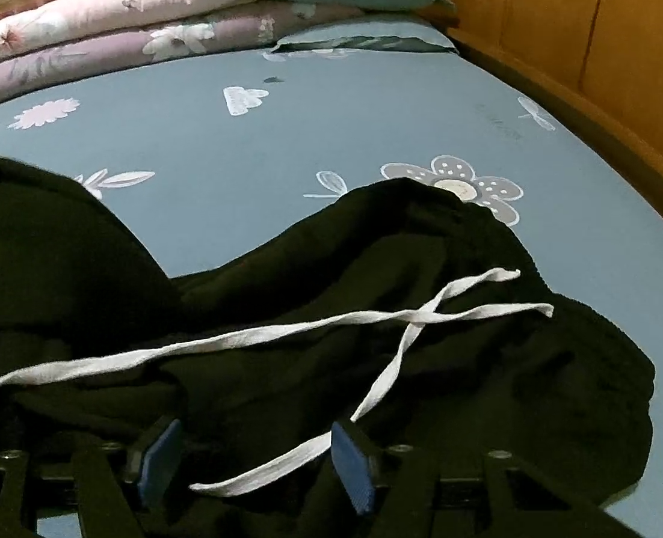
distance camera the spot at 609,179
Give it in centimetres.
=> 54.9 centimeters
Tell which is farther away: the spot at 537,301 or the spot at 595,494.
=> The spot at 537,301
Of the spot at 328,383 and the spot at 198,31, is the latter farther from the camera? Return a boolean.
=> True
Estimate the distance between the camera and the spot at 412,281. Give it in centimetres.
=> 31.3 centimeters
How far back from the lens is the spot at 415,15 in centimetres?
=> 99.3 centimeters
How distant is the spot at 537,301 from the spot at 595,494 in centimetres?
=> 14.7 centimeters
